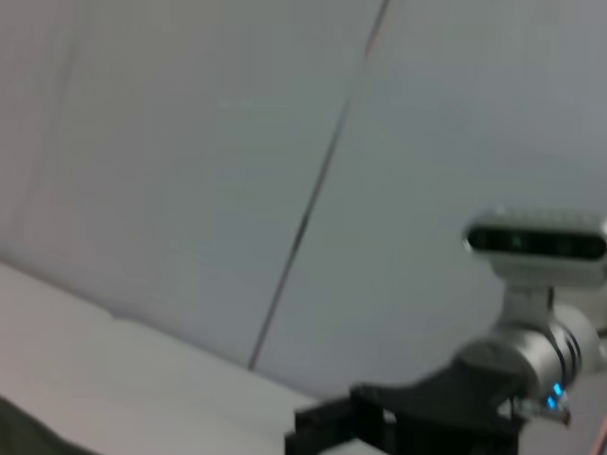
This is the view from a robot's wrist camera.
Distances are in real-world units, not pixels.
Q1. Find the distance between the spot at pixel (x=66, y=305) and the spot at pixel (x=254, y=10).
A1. About 17.2 in apart.

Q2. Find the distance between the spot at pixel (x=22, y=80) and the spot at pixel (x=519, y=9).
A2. About 25.6 in apart.

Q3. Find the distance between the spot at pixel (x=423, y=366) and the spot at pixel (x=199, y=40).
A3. About 19.6 in apart.

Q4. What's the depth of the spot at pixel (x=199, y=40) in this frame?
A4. Approximately 35.0 in.

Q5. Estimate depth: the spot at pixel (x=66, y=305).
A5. 33.2 in from the camera.

